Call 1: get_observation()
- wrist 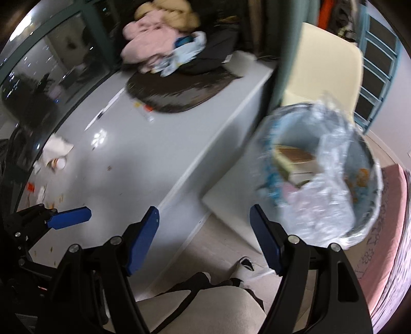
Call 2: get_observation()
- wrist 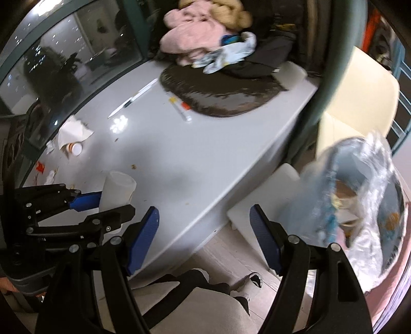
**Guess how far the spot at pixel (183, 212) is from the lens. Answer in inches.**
About 10.9 inches

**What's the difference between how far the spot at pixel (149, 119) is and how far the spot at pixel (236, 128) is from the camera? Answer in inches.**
About 2.6 inches

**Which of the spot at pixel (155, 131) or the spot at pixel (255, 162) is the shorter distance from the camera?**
The spot at pixel (255, 162)

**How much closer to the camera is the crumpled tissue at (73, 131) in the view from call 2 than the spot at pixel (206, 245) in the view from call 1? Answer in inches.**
15.4 inches

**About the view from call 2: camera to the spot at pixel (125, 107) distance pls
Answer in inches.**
About 18.6 inches

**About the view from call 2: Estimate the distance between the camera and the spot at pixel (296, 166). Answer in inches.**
About 34.1 inches

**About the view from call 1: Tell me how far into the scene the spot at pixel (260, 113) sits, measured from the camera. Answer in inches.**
About 28.1 inches

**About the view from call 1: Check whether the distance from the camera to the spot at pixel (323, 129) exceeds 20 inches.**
No

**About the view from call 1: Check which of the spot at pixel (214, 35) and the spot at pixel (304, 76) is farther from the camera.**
The spot at pixel (304, 76)

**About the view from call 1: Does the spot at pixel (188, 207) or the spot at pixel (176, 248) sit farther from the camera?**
The spot at pixel (176, 248)

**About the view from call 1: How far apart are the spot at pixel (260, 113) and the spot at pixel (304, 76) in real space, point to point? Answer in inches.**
About 11.7 inches

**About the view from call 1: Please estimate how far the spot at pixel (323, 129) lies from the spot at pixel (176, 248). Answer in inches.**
About 28.8 inches

